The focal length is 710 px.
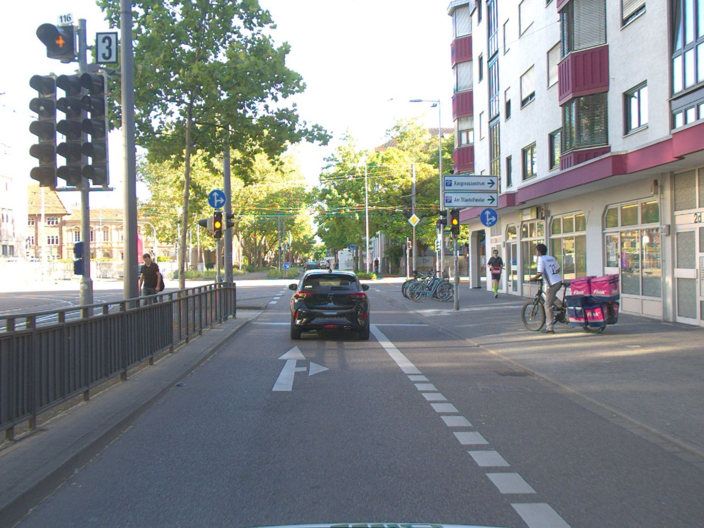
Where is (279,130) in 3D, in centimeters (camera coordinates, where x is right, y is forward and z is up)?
(-172, 1683, 302)

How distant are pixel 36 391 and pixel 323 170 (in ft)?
209

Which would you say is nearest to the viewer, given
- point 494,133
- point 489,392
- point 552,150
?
point 489,392

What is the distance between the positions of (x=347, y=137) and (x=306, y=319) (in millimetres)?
55592

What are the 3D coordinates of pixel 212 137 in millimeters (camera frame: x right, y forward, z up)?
(-3232, 16440, 2805)

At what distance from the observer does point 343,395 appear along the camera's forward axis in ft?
28.3

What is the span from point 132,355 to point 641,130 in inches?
559

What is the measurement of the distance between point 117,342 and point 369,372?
150 inches

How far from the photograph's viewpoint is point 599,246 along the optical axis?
69.2ft

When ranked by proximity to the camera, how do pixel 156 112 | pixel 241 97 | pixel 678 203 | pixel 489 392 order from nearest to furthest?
1. pixel 489 392
2. pixel 156 112
3. pixel 241 97
4. pixel 678 203

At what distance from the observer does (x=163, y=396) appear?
26.9 ft

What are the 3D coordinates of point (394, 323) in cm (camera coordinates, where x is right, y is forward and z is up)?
(116, 1976, -158)

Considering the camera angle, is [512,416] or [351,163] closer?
[512,416]

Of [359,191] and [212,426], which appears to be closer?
[212,426]

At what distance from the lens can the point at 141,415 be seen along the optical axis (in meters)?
7.24

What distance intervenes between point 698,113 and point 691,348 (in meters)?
5.94

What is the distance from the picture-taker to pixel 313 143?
16750 mm

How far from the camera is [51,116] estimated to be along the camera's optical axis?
8936 millimetres

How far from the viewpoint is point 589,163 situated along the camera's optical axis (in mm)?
18428

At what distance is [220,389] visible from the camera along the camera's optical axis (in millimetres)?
8915

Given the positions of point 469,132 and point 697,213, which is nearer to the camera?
point 697,213

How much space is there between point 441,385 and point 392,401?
1360 mm

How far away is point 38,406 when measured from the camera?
20.3 feet
